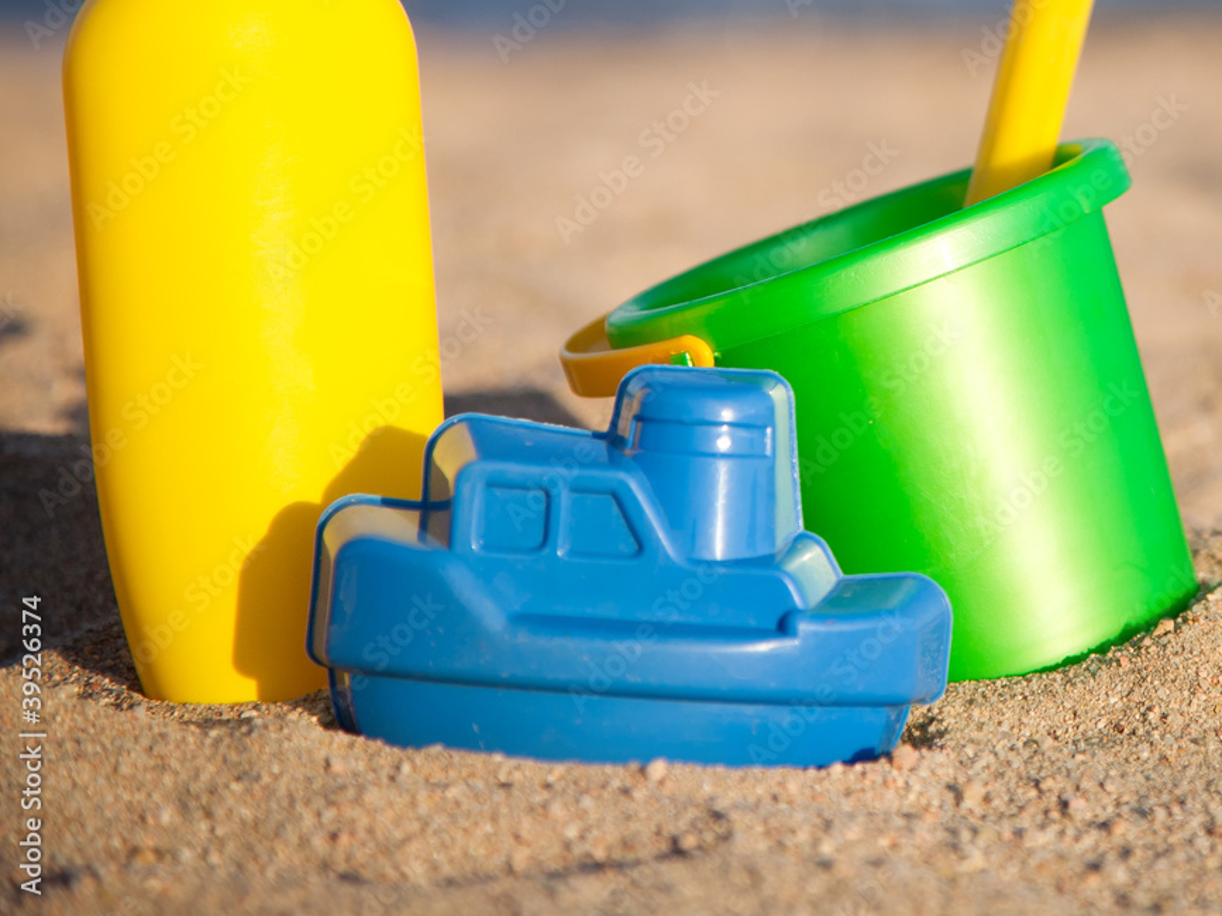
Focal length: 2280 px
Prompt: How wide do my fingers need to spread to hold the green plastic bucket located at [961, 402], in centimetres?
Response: About 10.6 cm.

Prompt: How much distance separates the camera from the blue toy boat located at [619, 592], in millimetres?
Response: About 412 mm.

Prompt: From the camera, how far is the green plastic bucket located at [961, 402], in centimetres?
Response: About 45.8 cm.

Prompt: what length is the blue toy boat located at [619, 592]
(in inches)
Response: About 4.5 in.

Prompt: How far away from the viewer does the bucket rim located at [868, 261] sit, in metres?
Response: About 0.447 m.

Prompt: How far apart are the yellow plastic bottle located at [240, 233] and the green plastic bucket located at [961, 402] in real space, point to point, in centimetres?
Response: About 14.7 cm.

